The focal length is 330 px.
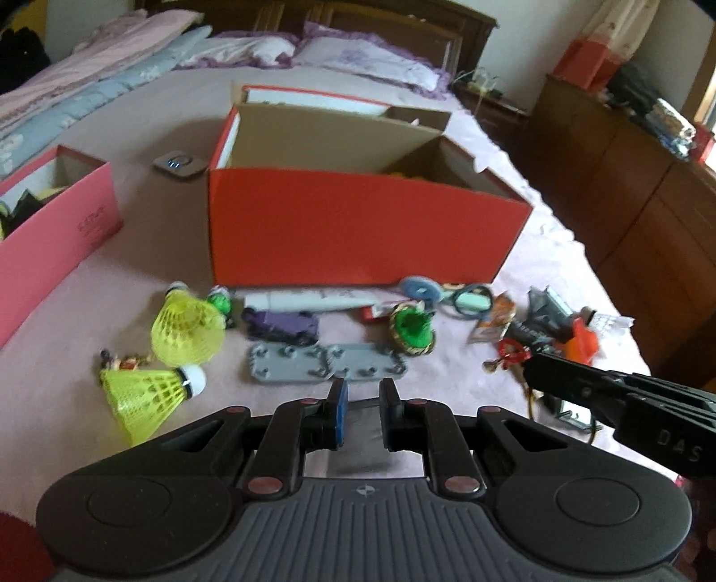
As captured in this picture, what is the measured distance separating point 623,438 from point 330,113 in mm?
497

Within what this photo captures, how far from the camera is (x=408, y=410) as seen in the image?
10.5 centimetres

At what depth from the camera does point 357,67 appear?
4.064 feet

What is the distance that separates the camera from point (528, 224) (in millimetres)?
598

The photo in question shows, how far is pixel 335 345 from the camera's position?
306mm

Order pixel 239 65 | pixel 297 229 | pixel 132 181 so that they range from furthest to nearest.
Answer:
pixel 239 65, pixel 132 181, pixel 297 229

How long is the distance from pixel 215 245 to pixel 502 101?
1.85 metres

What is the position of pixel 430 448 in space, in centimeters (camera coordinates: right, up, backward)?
(1.6, -3.4, -7.4)

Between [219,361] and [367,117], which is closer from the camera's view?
[219,361]

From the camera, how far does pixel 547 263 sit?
1.690 feet

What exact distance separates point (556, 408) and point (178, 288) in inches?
16.08

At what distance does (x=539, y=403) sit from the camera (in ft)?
1.05

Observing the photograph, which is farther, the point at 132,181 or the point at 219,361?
the point at 132,181

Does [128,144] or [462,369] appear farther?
[128,144]

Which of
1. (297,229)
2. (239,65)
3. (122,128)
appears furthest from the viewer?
(239,65)

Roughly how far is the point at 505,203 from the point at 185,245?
35.8 cm

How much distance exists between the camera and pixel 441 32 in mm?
1338

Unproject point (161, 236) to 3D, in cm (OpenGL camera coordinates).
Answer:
(-24.6, 8.6, -34.4)

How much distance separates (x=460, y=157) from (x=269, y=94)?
0.41 metres

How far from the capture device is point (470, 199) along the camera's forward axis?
0.998ft

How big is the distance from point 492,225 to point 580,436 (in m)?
0.26

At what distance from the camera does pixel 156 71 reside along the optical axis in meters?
0.87

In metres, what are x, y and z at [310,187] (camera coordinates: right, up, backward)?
(-0.044, 0.096, -0.255)
